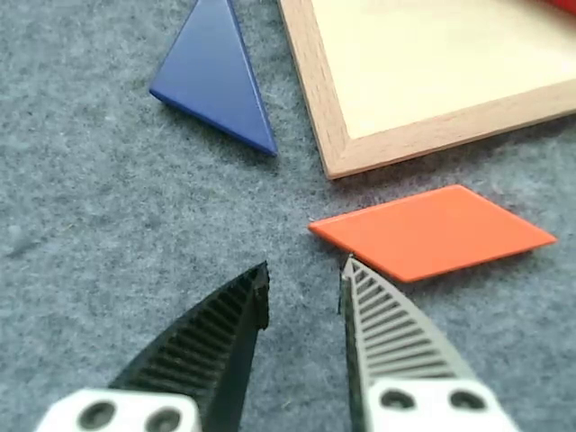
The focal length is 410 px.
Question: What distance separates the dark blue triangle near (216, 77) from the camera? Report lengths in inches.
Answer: 5.1

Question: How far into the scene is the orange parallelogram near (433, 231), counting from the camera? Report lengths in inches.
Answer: 4.9

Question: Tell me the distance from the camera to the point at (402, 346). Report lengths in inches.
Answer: 3.4

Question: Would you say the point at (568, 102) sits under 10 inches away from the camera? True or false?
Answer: True.

